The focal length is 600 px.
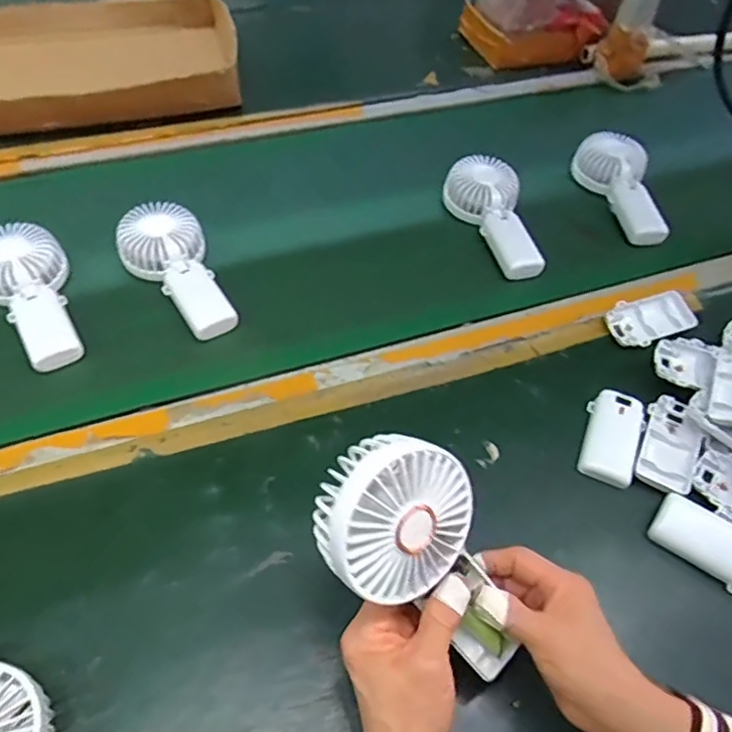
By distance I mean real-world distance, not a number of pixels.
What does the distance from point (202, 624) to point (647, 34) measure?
1.096 metres

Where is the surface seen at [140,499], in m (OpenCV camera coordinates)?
(-0.179, 0.106, 0.479)

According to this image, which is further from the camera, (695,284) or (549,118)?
(549,118)

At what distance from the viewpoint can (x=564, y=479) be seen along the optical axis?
1.734ft

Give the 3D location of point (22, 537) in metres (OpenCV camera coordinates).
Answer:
(-0.259, 0.129, 0.456)

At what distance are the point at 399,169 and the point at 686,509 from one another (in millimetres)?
606

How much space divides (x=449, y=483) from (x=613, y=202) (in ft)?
1.876

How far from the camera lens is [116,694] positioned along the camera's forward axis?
40.0 cm

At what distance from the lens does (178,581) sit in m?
0.448

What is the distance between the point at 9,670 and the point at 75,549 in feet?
0.303

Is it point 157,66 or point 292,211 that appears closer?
point 292,211

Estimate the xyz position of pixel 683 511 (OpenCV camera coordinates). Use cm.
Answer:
(26.1, 12.0, 49.8)

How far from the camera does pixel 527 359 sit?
1.980 feet

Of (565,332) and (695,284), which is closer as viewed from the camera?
(565,332)

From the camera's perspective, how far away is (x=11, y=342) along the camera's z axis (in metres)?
0.591

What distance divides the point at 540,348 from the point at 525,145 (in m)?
0.551

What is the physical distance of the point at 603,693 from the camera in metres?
0.350

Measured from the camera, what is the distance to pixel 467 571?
1.235 ft

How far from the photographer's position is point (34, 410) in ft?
1.826

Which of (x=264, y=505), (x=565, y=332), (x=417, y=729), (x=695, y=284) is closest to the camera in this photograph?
(x=417, y=729)

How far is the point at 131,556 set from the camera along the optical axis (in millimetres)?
452

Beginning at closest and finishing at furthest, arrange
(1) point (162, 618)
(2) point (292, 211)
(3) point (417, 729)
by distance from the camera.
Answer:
1. (3) point (417, 729)
2. (1) point (162, 618)
3. (2) point (292, 211)

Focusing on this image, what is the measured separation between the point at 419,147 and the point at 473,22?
1.144 ft
